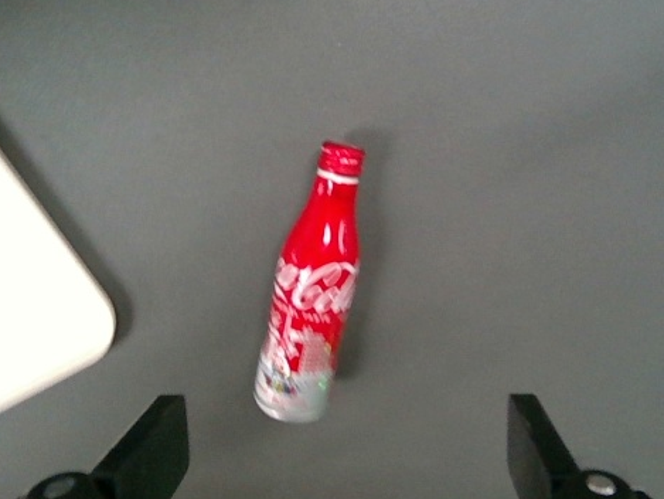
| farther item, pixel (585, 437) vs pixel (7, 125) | pixel (585, 437) |
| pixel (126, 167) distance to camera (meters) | 0.370 |
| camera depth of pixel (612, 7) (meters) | 0.336 |
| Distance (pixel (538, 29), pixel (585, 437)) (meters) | 0.322 |
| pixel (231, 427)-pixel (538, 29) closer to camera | pixel (538, 29) |
